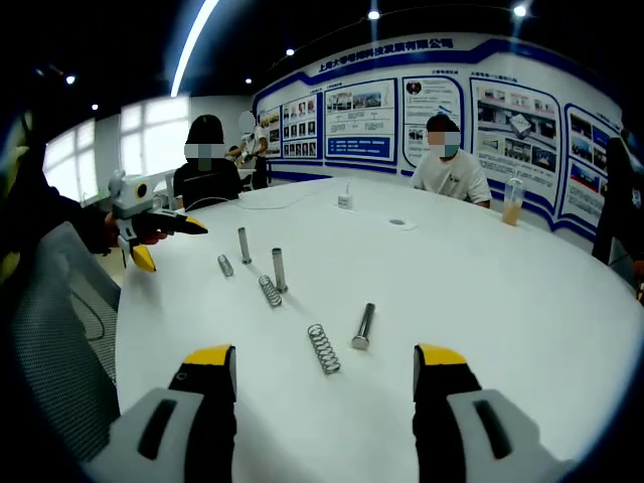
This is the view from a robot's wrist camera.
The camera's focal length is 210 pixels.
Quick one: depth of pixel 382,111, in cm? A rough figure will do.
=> 201 centimeters
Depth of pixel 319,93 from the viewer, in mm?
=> 2555 millimeters
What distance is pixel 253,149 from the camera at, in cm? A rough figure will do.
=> 226 centimeters
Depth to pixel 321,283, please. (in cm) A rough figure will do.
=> 28 centimeters
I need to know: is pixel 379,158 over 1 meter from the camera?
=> yes
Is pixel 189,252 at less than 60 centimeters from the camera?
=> yes
